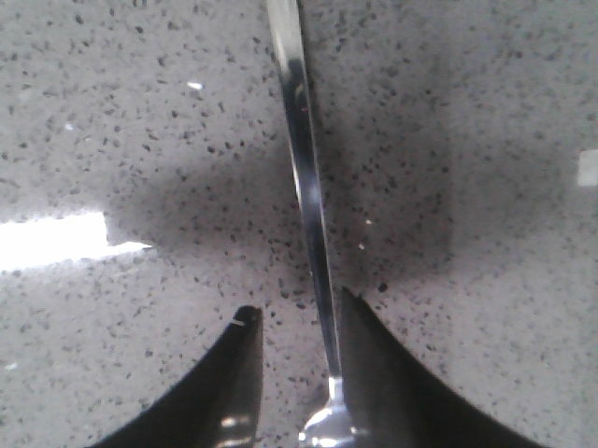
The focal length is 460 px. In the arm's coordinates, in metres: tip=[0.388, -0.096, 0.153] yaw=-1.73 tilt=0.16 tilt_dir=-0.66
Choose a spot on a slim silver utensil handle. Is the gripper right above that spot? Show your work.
Slim silver utensil handle: at (290, 25)
Going straight down, the gripper lands at: (296, 282)
Offset right in the image: about 0.000 m
Offset up in the image: about 0.081 m
Image right, in the arm's axes = (cos(yaw), sin(yaw)) = (cos(-1.73), sin(-1.73)) = (-0.159, -0.987)
Image up, in the arm's axes = (-sin(yaw), cos(yaw)) = (0.987, -0.159)
Move = offset right * image right + offset up * image up = 0.000 * (-0.159, -0.987) + 0.081 * (0.987, -0.159) = (0.080, -0.013) m
Goal = tip + move = (0.388, -0.096) + (0.080, -0.013) = (0.468, -0.109) m
Length of the move = sqrt(0.080^2 + (-0.013)^2) = 0.081 m
Lined up (within 0.02 m)? 0.081 >= 0.02, so no
